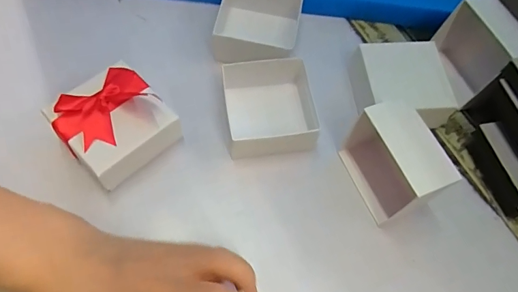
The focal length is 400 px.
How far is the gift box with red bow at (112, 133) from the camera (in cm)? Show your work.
Opposite edges: (73, 156), (156, 94)
True size ≈ 7.7 cm
Apparent size = √((156 − 73)² + (156 − 94)²) = 104 px
Depth = focal length × true size ÷ apparent size = 400 × 7.7 ÷ 104 = 29.6 cm
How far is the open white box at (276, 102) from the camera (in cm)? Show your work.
Opposite edges: (265, 60), (276, 154)
True size ≈ 7.5 cm
Apparent size = √((276 − 265)² + (154 − 60)²) = 95 px
Depth = focal length × true size ÷ apparent size = 400 × 7.5 ÷ 95 = 31.6 cm
